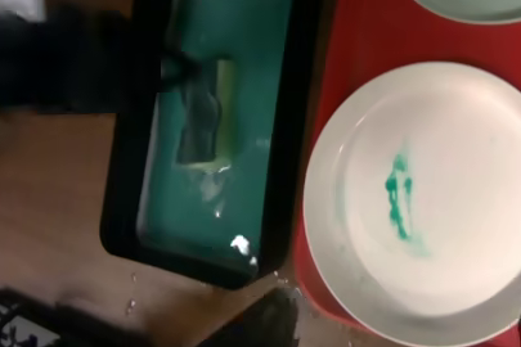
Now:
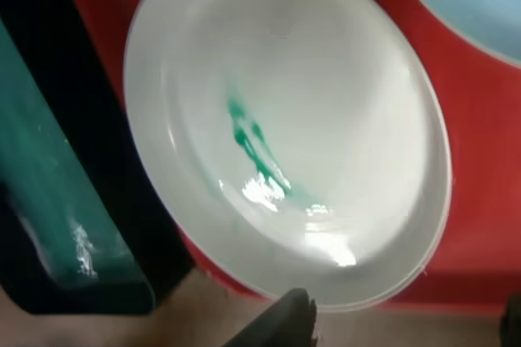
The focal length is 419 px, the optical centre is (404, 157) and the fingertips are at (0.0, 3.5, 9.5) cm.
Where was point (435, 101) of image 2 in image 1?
out of view
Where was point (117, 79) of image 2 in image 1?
[322, 111]
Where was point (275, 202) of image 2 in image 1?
[389, 242]
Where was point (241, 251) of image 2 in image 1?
[338, 269]
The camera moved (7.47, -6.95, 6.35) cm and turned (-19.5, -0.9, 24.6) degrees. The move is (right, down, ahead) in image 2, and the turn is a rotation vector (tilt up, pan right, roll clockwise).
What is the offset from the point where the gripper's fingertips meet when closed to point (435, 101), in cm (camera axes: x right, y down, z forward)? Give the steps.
Same point in image 1: out of view, so can't triangulate
Depth by eye ≈ 18.6 cm
Right of the camera = (x - centre x) * depth / focal length = (435 - 404) * 18.6 / 419 = 1.4 cm
Down from the camera = (y - centre y) * depth / focal length = (101 - 157) * 18.6 / 419 = -2.5 cm
From the fingertips = (right, down, depth) - fingertips = (1.4, -2.5, 18.6) - (0.0, 3.5, 9.5) = (1.4, -6.0, 9.1) cm
Between the fingers? no
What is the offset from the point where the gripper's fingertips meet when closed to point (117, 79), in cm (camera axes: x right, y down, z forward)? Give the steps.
Same point in image 1: (322, 111)
Lens distortion: small
Corrected for the turn = (322, 111) rotated by (19.5, 0.9, -24.6) degrees = (277, 2)
Shift in x = 277 - 117 = 160 px
Pixels from centre = 277 - 404 = -127 px
Depth = (focal length * move right - pixels from centre * move ahead) / shift = (419 * 7.47 - (-127) * 6.35) / 160 = (3129.93 - (-806.45)) / 160 = 3936.38 / 160 = 24.6 cm
Right of the camera ≈ -17.0 cm
Down from the camera ≈ -4.7 cm
From the fingertips = (right, down, depth) - fingertips = (-17.0, -4.7, 24.6) - (0.0, 3.5, 9.5) = (-17.0, -8.2, 15.1) cm
Between the fingers? no
